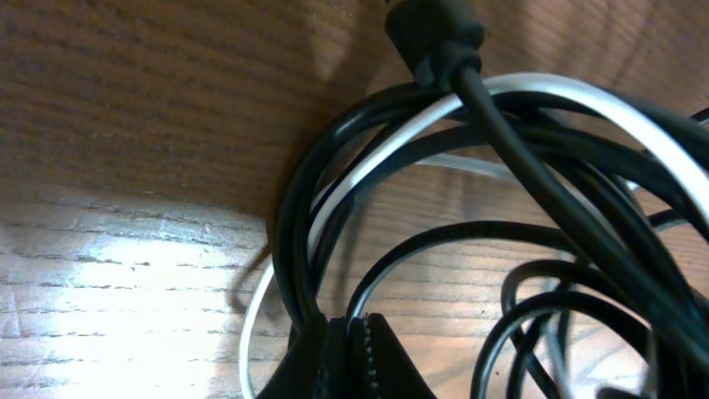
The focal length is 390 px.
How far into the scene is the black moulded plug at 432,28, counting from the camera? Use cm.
The camera is 8.2 cm from the black moulded plug at 432,28.

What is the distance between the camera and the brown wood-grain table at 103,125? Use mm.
79 mm or so.

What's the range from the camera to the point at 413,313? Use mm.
Approximately 154 mm.

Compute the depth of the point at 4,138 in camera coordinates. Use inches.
Somewhere near 2.8 in.

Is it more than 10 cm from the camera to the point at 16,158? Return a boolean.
False

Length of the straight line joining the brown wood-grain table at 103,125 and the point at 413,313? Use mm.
It comes to 122 mm.

